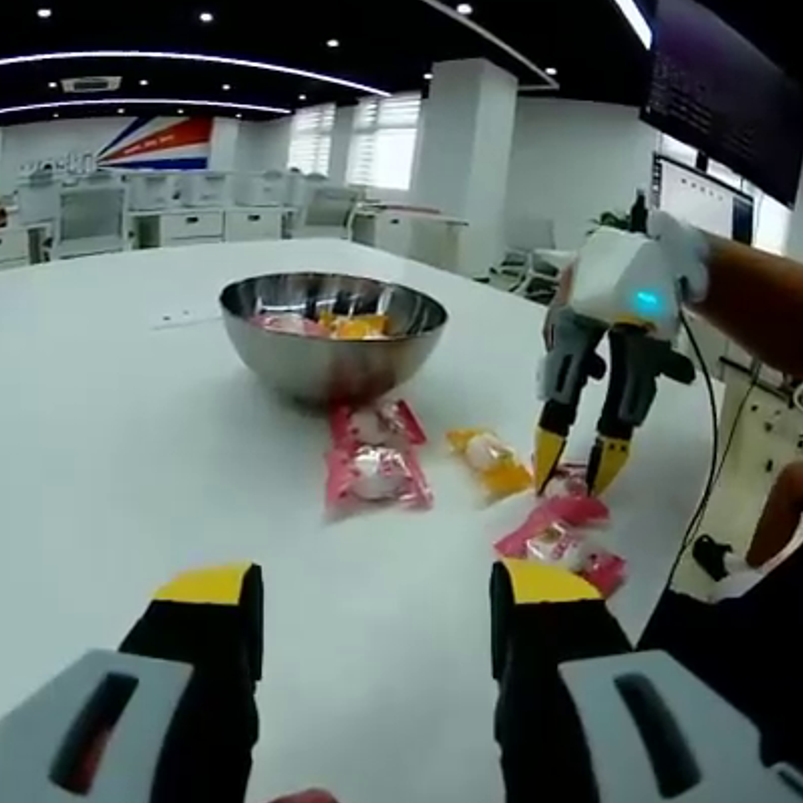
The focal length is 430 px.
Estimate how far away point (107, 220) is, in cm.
183.3
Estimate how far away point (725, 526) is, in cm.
133.2
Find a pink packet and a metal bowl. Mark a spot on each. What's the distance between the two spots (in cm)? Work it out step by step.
Pink packet: at (367, 475), depth ≈ 26.6 cm
Metal bowl: at (312, 371), depth ≈ 30.2 cm
Gap across the image ≈ 7.7 cm
Depth gap = 30.2 − 26.6 = 3.6 cm
Total distance = √(gap across the image² + depth gap²) = √(7.7² + 3.6²) = 8.5 cm
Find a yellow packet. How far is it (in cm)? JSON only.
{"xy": [500, 471], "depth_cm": 29.3}
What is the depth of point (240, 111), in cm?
602.8
